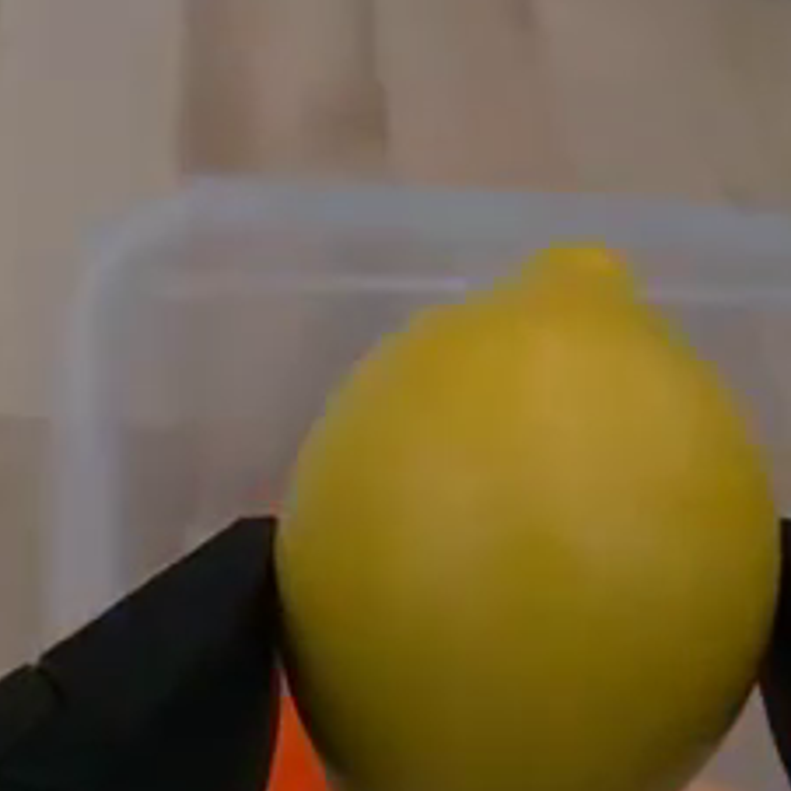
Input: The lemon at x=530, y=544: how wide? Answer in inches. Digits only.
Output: 1.8
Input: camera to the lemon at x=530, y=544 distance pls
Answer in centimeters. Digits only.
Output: 8.6
